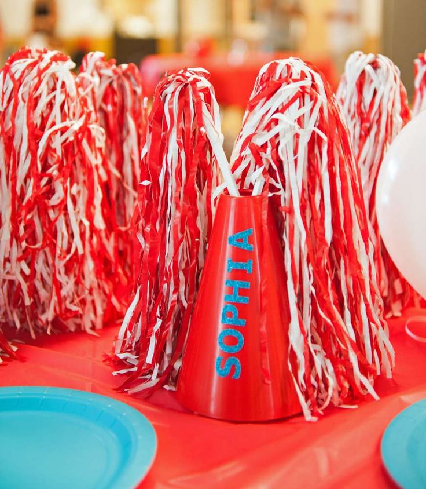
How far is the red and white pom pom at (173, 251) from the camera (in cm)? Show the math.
Opposite edges: (195, 67), (148, 392)
Actual size: about 39.3 cm
Apparent size = sqrt((195 - 148)^2 + (392 - 67)^2) = 328 px
Focal length: about 640 px
Depth = focal length * actual size / apparent size = 640 * 39.3 / 328 = 76.7 cm
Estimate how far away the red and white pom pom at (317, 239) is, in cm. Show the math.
Opposite edges: (274, 59), (374, 398)
Actual size: about 38.8 cm
Apparent size = sqrt((374 - 274)^2 + (398 - 59)^2) = 353 px
Depth = focal length * actual size / apparent size = 640 * 38.8 / 353 = 70.3 cm
